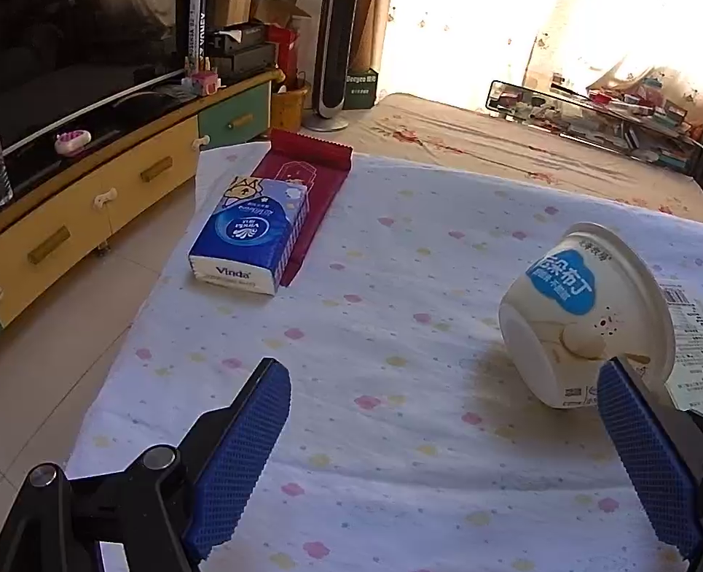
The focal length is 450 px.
Input: Estimate the camera's range to the surface at <214, 42>. Answer in m. Tell me briefly.
Output: It's 1.6 meters away.
Input: distance from the surface at <597, 31> to the surface at <445, 195>? Answer in m. Tell me briefly.
Output: Estimated: 2.6 meters.
Input: How much more distant than the surface at <597, 31> is the surface at <441, 33>? Answer in m. Tell me briefly.
Output: Around 0.4 meters deeper.
Input: So how far away from us is the surface at <205, 58> in this picture? Answer in m. Tell me briefly.
Output: Depth: 1.6 meters.
Input: Which one is deeper in the image, the surface at <641, 179> or the surface at <445, 195>? Tell me briefly.
Output: The surface at <641, 179> lies farther out.
